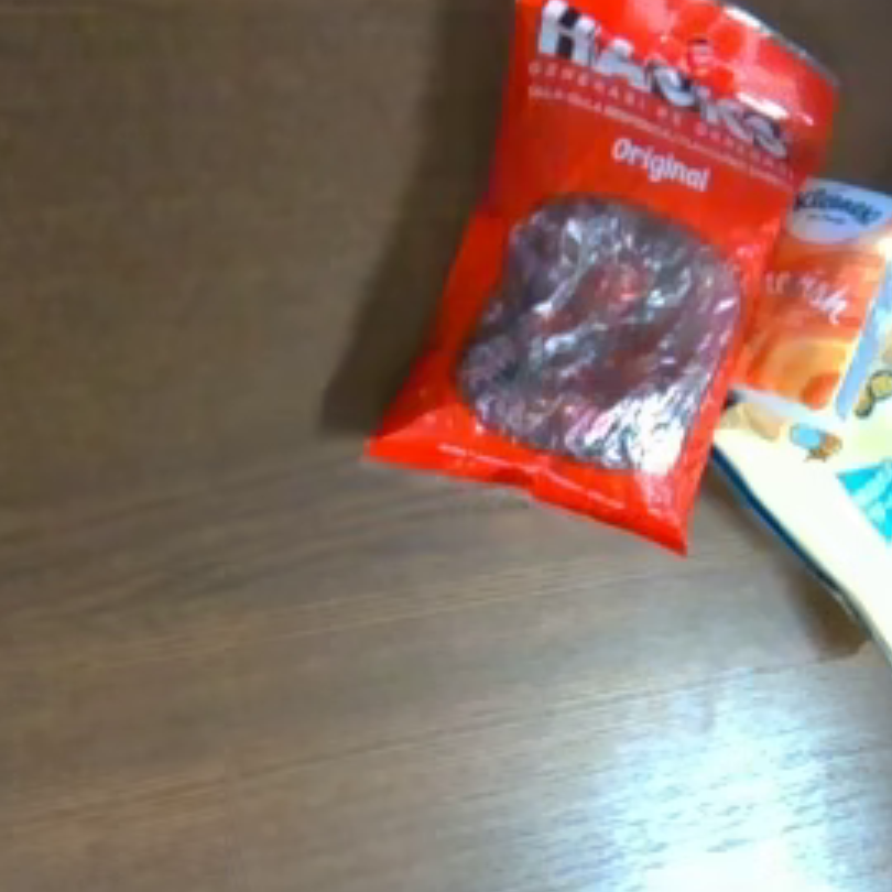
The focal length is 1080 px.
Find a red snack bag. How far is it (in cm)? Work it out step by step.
Pixel: (669, 107)
Edges: (487, 195), (756, 285)
Span in the image = √((756 − 487)² + (285 − 195)²) = 284 px
True span ≈ 8.5 cm
Distance from the camera = focal length × true span / span in the image = 1080 × 8.5 / 284 = 32.3 cm
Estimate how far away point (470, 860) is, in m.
0.376
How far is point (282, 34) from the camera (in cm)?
31.3
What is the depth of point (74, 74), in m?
0.298
